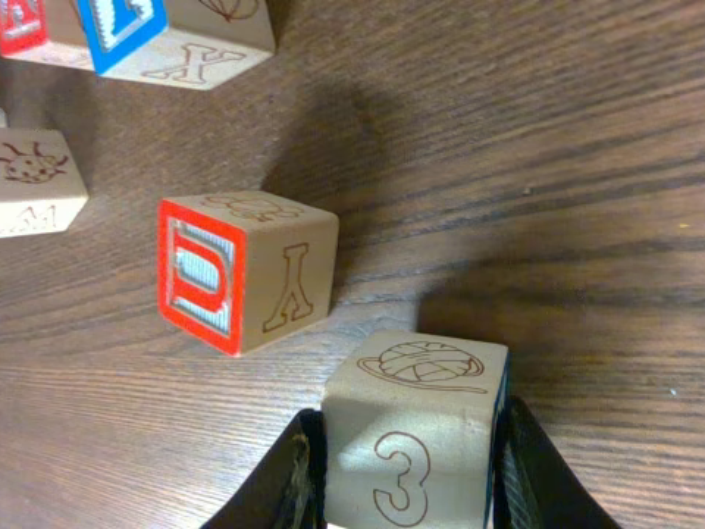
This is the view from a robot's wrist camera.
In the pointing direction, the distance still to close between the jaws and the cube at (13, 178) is 92 mm.
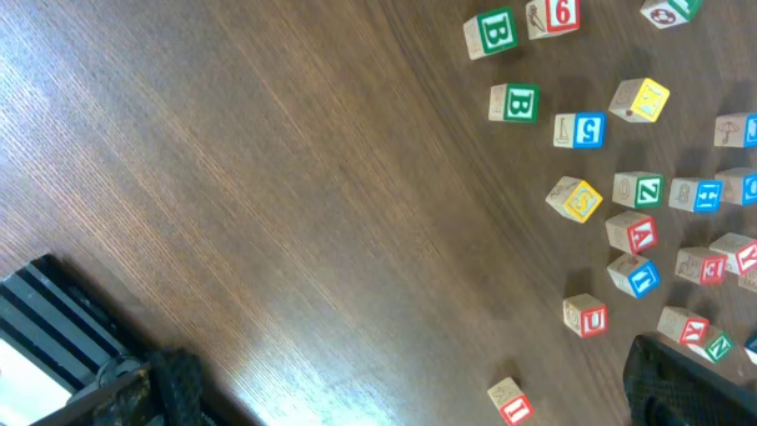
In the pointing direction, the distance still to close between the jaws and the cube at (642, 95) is 303 mm.
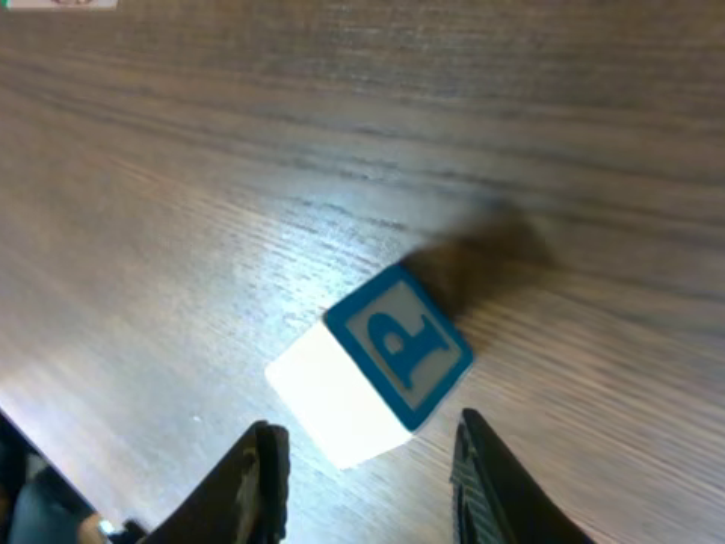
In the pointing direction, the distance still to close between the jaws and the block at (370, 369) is 7 mm.
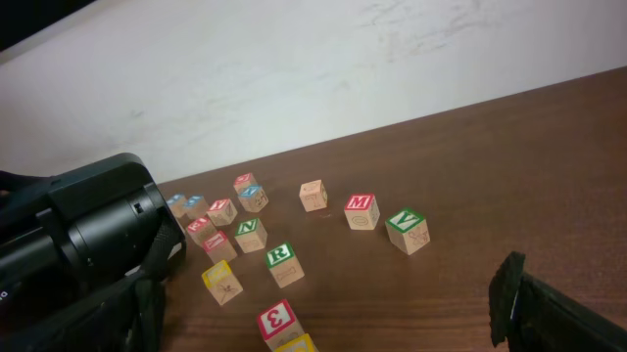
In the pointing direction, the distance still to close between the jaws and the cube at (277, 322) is 122 mm.
